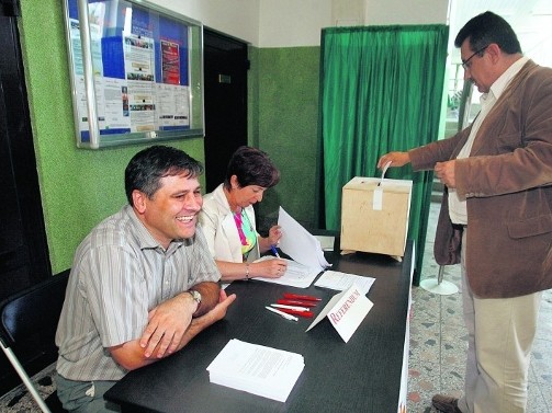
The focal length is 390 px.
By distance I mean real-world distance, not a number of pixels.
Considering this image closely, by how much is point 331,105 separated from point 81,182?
5.98 feet

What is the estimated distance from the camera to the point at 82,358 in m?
1.13

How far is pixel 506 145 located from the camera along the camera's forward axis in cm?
129

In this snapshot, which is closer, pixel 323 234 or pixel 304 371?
pixel 304 371

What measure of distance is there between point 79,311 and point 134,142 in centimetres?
123

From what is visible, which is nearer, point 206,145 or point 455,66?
point 206,145

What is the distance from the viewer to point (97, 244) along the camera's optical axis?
103cm

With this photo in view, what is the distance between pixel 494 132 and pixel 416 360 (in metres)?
1.39

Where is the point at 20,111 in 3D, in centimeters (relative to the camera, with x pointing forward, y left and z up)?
(167, 108, 40)

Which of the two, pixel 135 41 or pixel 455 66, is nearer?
pixel 135 41

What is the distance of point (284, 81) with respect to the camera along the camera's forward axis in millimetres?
3513

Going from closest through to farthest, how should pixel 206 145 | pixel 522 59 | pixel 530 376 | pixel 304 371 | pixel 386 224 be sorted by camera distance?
1. pixel 304 371
2. pixel 522 59
3. pixel 386 224
4. pixel 530 376
5. pixel 206 145

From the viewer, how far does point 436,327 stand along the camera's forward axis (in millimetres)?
2529

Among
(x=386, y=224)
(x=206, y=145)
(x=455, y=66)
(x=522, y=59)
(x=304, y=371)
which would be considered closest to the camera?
(x=304, y=371)

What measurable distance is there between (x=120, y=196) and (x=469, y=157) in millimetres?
1744

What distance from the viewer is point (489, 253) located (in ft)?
4.37

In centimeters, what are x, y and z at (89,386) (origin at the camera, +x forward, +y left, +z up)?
(113, 53, -51)

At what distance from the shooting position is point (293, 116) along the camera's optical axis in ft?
11.7

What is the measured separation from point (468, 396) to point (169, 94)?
2.22 m

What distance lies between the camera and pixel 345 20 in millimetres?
3131

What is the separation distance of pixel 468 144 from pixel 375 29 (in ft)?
5.39

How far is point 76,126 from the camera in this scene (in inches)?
72.5

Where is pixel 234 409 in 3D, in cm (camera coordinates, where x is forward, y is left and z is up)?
(85, 9, -44)
